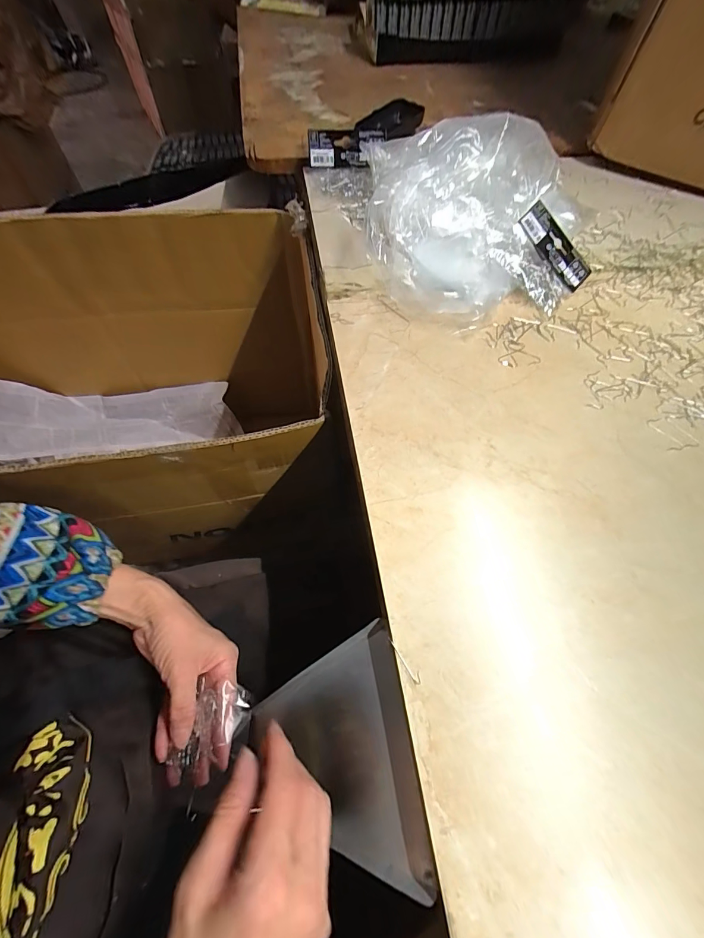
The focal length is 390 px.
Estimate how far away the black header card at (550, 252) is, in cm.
42.7
